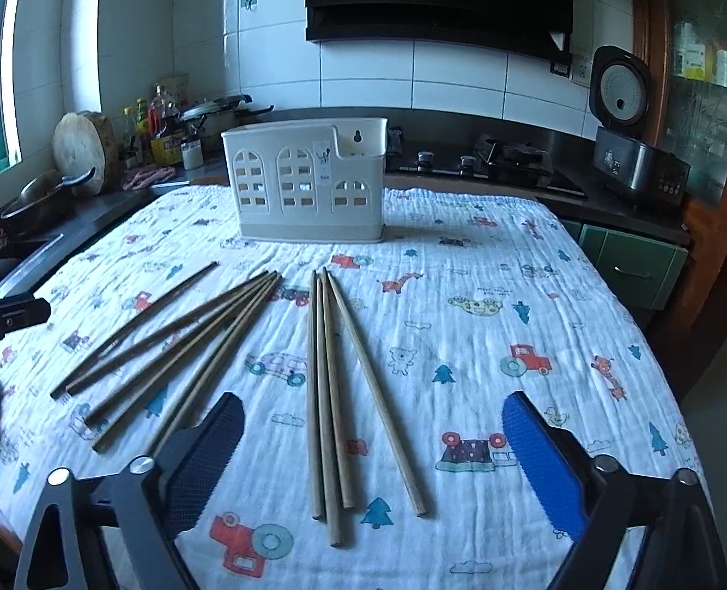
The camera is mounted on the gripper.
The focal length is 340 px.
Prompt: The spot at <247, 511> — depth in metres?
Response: 0.148

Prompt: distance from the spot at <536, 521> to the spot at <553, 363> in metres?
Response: 0.135

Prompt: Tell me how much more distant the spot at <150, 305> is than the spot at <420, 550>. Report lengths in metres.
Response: 0.160

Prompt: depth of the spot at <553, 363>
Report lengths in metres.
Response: 0.235

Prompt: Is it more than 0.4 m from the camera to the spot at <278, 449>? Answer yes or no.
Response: no

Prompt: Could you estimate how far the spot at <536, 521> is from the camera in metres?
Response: 0.136

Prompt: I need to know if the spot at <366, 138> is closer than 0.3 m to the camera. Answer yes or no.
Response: no

